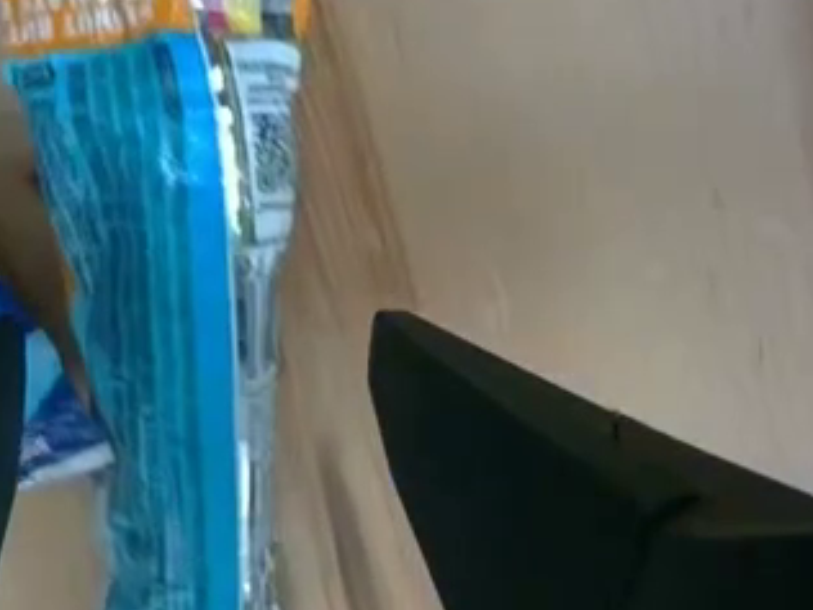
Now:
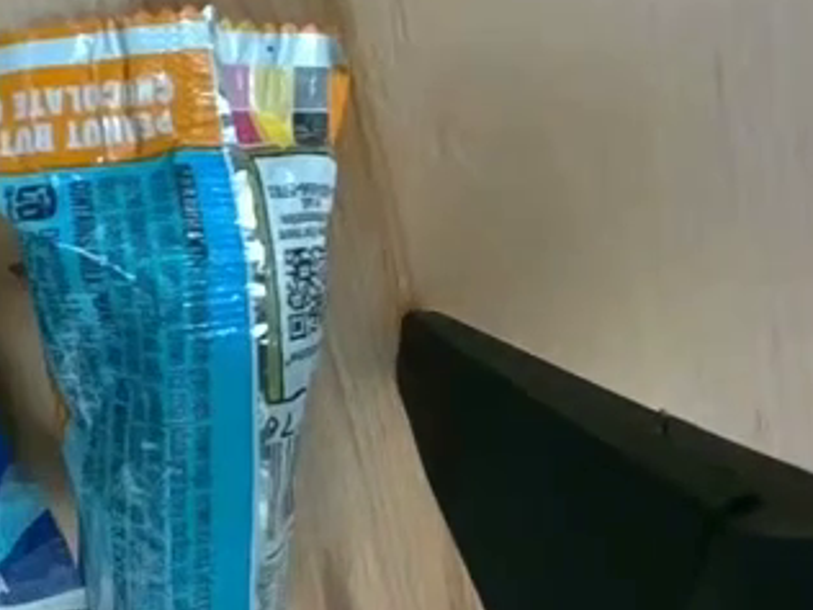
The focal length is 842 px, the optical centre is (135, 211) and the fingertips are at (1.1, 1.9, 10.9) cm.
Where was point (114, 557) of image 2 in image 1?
[116, 400]
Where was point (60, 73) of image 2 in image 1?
out of view
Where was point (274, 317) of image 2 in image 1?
[243, 169]
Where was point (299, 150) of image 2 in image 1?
[265, 38]
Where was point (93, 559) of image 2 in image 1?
[101, 406]
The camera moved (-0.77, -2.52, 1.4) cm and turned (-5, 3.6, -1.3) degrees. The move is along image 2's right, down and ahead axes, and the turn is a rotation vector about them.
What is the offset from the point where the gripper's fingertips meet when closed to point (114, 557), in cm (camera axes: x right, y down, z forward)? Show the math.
Match in image 1: (116, 400)
Lens distortion: small
With the camera's turn undone = (116, 400) rotated by (5, -3.6, 1.3) degrees = (60, 324)
Shift in y = 324 - 557 = -233 px
Pixels from centre = 324 - 211 = 113 px
Depth = (focal length · move down - pixels from centre · move ahead) / shift = (842 · (-2.52) - 113 · 1.4) / (-233) = (-2121.84 - 158.2) / (-233) = -2280.04 / (-233) = 9.8 cm
Right of the camera = (x - centre x) · depth / focal length = (114 - 135) · 9.8 / 842 = -0.2 cm
Down from the camera = (y - centre y) · depth / focal length = (557 - 211) · 9.8 / 842 = 4.0 cm
From the fingertips = (right, down, depth) - fingertips = (-0.2, 4.0, 9.8) - (1.1, 1.9, 10.9) = (-1.3, 2.1, -1.1) cm
Would the fingertips close on that exact spot? maybe
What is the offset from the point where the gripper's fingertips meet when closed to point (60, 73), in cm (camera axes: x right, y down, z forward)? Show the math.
Match in image 1: out of view, so can't triangulate
Depth ≈ 9.1 cm
Right of the camera = (x - centre x) · depth / focal length = (60 - 135) · 9.1 / 842 = -0.8 cm
Down from the camera = (y - centre y) · depth / focal length = (73 - 211) · 9.1 / 842 = -1.5 cm
From the fingertips = (right, down, depth) - fingertips = (-0.8, -1.5, 9.1) - (1.1, 1.9, 10.9) = (-1.9, -3.4, -1.8) cm
Would the fingertips close on that exact spot? no
